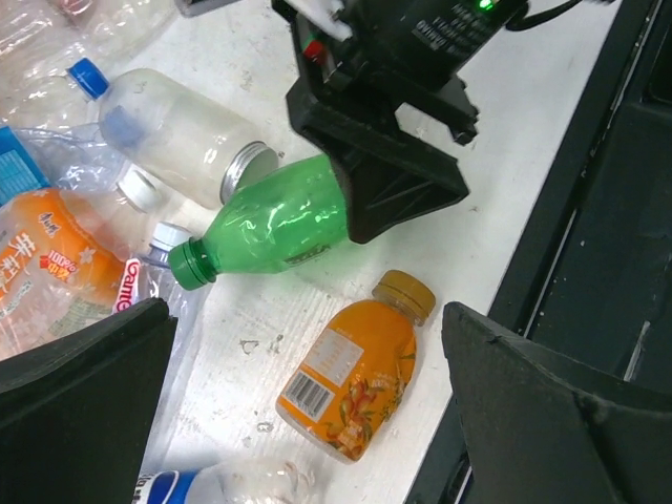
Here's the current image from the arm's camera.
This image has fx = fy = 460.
**Question:** At what distance from the camera does point [35, 320] appear? Use centimetres.
**Answer:** 30.4

**Question:** What's the range from the camera to the green bottle at [281, 221]? Use centimetres.
**Answer:** 26.9

**Question:** What is the distance between point [663, 342] and the green bottle at [281, 221], measured point to point? Use centimetres.
**Answer:** 25.8

